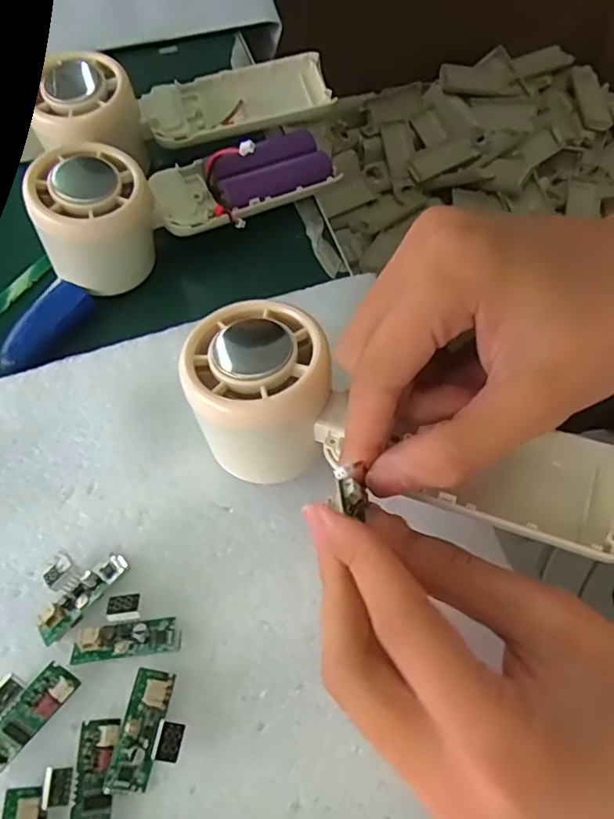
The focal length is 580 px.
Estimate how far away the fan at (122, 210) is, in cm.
30.0
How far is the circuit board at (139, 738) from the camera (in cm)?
20.2
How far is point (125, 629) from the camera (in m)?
0.21
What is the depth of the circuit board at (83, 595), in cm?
22.5
